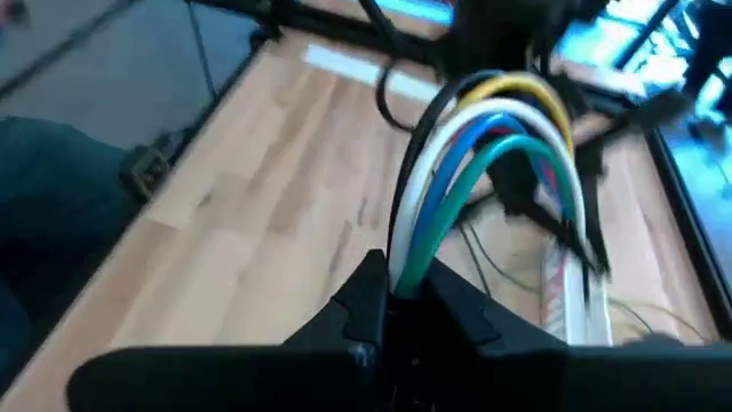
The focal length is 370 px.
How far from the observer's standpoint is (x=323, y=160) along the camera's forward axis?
524 mm

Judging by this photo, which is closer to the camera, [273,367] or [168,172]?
[273,367]

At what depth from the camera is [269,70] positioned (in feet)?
2.040

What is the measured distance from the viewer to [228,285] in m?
0.397

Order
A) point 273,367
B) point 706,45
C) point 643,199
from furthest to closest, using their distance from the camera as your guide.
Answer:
point 706,45 → point 643,199 → point 273,367

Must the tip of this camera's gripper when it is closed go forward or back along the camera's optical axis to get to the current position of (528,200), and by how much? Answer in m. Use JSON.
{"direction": "forward", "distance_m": 0.155}

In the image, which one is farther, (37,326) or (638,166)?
(638,166)

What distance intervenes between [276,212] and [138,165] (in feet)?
0.518

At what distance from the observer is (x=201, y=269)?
40.2cm

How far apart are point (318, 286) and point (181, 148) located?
0.268 metres

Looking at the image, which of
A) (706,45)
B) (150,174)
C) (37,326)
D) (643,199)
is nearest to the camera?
(37,326)

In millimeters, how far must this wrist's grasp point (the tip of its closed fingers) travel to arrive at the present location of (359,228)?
359

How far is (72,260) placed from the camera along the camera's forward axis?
1.370 feet

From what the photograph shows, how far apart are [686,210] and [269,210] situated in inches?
24.70

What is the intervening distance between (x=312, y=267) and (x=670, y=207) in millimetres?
577

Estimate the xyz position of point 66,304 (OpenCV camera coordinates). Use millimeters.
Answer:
(-290, 94, 357)

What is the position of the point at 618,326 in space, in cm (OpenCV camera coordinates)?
(30.7, 14.4, 44.7)

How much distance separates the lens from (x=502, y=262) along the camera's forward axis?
47.2 centimetres

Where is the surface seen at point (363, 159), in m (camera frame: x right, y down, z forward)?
(-0.004, -0.069, 0.538)

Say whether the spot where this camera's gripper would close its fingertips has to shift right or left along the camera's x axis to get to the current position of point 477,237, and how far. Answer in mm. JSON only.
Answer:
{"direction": "right", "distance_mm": 136}

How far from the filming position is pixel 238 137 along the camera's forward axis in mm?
522

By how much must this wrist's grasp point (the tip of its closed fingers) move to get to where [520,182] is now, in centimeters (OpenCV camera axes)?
(10.1, -3.7, 15.7)

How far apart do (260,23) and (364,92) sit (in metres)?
0.256

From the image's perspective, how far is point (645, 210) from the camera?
575 millimetres

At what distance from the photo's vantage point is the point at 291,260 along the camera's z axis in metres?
0.427

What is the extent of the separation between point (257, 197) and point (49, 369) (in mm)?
256

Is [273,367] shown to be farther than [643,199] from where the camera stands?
No
